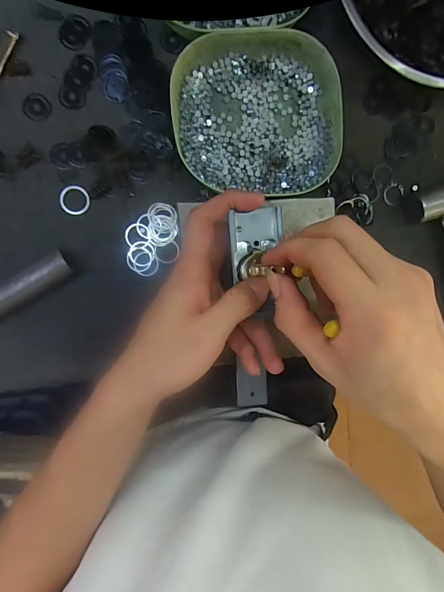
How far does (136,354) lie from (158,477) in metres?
0.159

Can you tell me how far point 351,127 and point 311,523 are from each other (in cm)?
35.6

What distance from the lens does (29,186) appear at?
31.3cm

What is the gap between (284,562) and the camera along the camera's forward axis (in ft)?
0.810

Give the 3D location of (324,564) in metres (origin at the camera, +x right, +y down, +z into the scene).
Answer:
(0.070, 0.185, 0.244)

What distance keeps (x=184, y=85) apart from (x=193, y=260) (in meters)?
0.179

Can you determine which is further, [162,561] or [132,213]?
[132,213]

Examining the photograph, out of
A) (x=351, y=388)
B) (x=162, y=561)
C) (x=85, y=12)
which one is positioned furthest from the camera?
(x=85, y=12)

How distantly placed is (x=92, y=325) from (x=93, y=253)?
6.9cm

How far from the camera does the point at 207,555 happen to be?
0.257 m

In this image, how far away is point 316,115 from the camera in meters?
0.337

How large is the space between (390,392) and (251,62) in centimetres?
30.4

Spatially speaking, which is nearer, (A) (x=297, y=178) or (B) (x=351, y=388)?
(B) (x=351, y=388)

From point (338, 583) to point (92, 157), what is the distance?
0.377 meters

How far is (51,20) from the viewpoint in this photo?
0.997 feet

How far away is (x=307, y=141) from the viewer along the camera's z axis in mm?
338

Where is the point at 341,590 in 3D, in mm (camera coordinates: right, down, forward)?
(76, 187, 225)

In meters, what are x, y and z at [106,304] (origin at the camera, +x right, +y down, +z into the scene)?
(-0.110, 0.008, 0.337)

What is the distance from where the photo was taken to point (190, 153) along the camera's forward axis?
12.45 inches

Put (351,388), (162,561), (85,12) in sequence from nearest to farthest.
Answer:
(351,388), (162,561), (85,12)

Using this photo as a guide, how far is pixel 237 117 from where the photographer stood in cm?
33.0

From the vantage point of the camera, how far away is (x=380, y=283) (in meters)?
0.193
